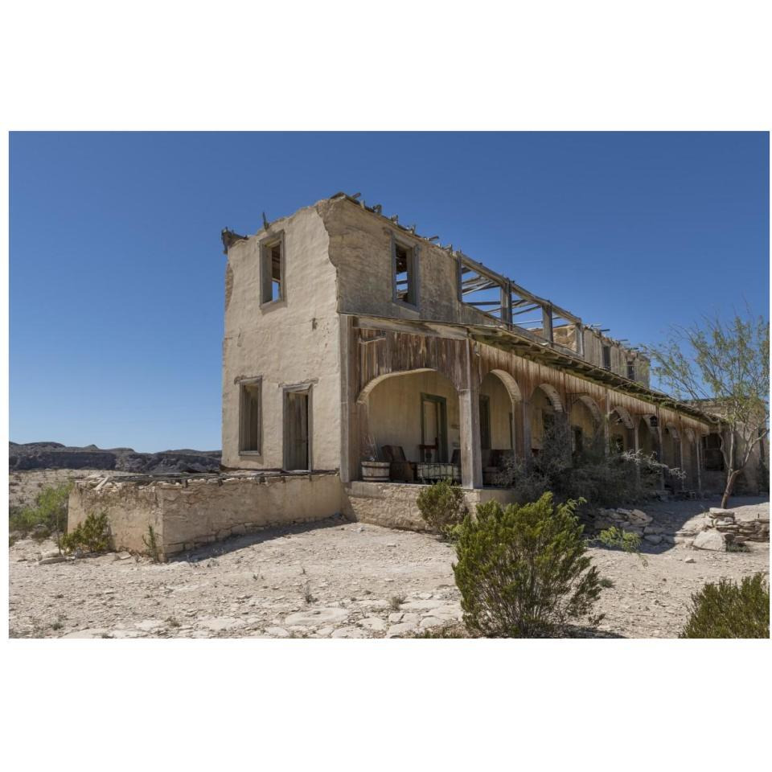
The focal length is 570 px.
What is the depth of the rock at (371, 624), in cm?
539.3
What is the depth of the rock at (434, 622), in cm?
535.9
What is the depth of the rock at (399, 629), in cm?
518.8
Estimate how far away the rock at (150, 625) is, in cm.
563.7
